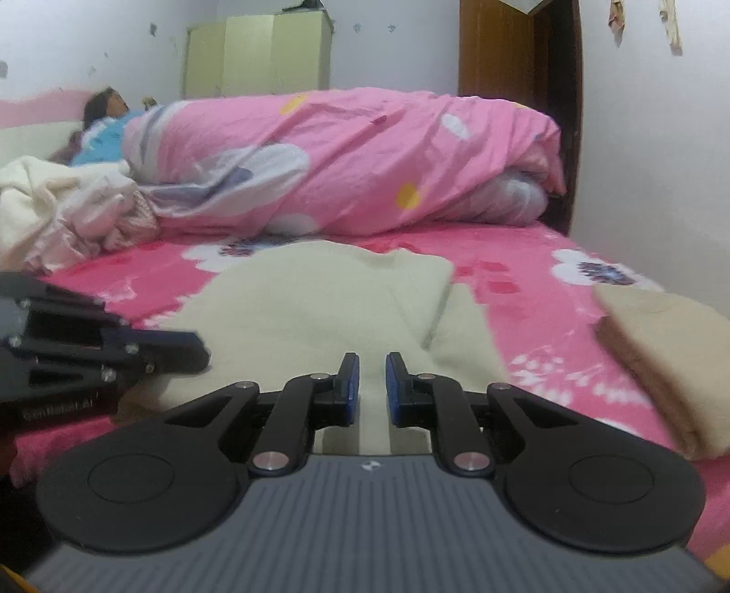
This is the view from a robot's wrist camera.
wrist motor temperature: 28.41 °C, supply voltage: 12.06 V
How far away does point (247, 91) sit from the point where this was shot (m)? Tell me briefly.
Looks like 1.91 metres.

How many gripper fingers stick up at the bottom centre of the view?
Two

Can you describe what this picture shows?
A black gripper faces a bed with a pink floral sheet, a crumpled cream cloth in front, a bundled pink duvet behind it, and a folded beige cloth on the right.

closer one? point (89, 207) / point (612, 212)
Answer in a sentence.
Point (89, 207) is closer to the camera.

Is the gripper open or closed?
Nearly closed, with a small gap

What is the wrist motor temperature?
28.41 °C

What's the z-distance of the rolled pink duvet near (365, 159) from the camera (m)? Tell me briefly.
Roughly 0.58 metres from the viewpoint.

